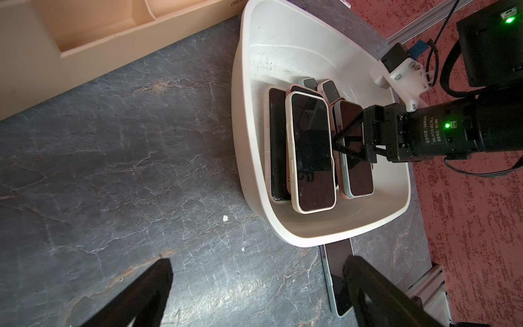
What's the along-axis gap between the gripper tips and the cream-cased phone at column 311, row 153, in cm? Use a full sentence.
Along where the gripper points, the separation between its tips and the cream-cased phone at column 311, row 153 is 16.4 cm.
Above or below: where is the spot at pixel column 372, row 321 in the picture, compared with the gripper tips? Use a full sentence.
The spot at pixel column 372, row 321 appears below the gripper tips in the picture.
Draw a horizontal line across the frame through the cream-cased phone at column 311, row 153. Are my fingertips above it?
No.
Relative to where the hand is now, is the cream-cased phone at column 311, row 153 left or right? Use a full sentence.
To grasp the cream-cased phone at column 311, row 153, the jaws have to slide right.
